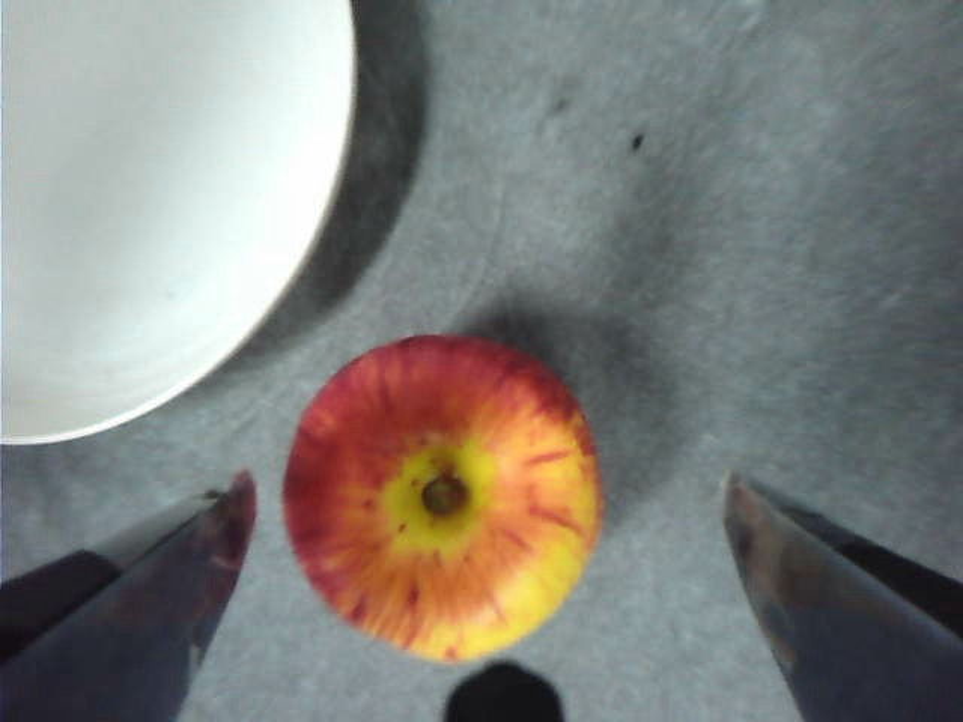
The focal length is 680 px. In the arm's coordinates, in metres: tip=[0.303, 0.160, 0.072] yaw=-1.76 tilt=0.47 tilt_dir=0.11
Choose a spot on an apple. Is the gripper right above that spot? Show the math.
Apple: at (443, 492)
Spot straight below the gripper: (493, 489)
Gap right in the image ≈ -0.011 m
Gap up in the image ≈ -0.001 m
Image right, in the arm's axes = (cos(yaw), sin(yaw)) = (cos(-1.76), sin(-1.76)) = (-0.188, -0.982)
Image up, in the arm's axes = (-sin(yaw), cos(yaw)) = (0.982, -0.188)
Move = gap right × image right + gap up × image up = -0.011 × (-0.188, -0.982) + (-0.001) × (0.982, -0.188) = (0.001, 0.011) m
Target = tip + move = (0.303, 0.160) + (0.001, 0.011) = (0.304, 0.171) m
Distance to move = √(0.001² + 0.011²) = 0.011 m
Lined up (within 0.02 m)? 0.011 < 0.02, so yes
